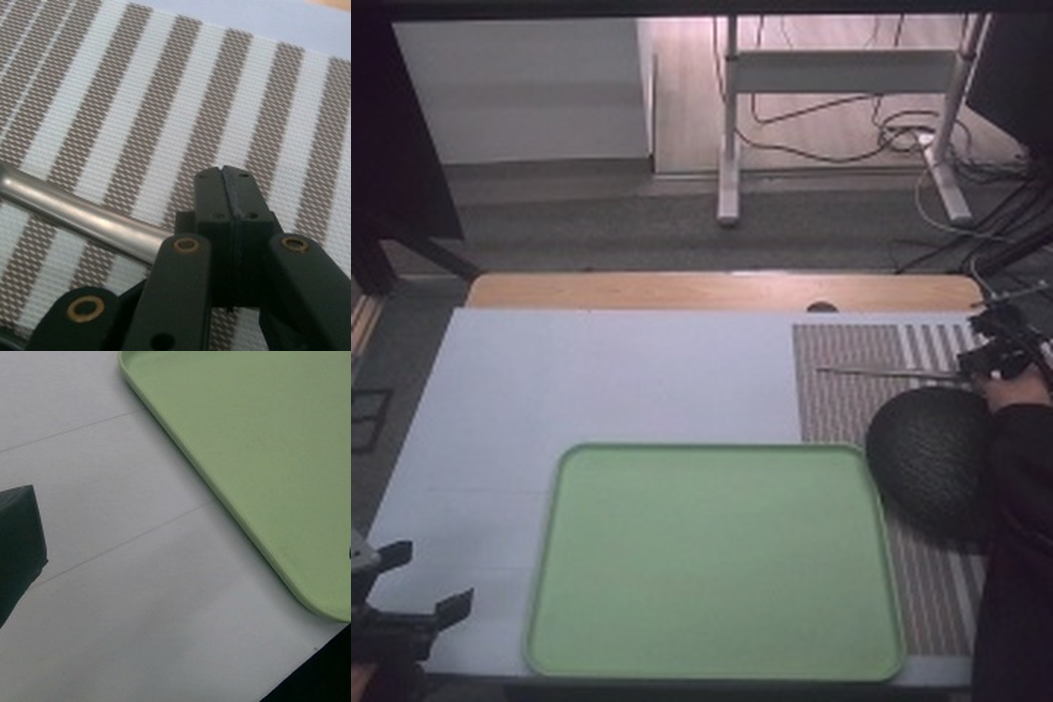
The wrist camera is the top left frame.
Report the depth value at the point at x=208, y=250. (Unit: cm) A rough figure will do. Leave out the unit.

7

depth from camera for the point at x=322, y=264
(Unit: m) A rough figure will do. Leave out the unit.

0.06

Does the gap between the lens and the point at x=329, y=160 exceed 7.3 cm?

Yes.

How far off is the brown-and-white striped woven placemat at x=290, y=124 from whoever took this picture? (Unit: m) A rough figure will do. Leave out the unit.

0.12

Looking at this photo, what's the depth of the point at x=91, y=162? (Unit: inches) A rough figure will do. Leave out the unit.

5

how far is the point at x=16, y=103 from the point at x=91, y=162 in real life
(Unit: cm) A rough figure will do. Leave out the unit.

4

